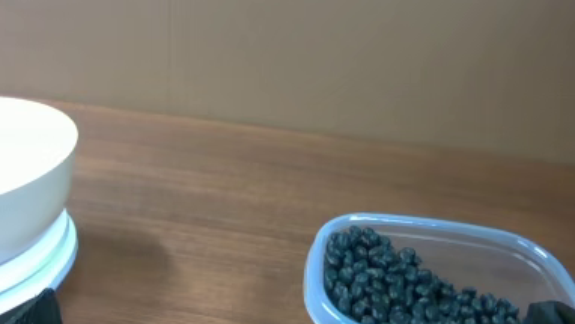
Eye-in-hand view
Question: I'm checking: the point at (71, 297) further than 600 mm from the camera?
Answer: no

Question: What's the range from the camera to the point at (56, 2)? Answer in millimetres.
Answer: 602

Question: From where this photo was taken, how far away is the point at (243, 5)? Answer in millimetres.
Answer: 577

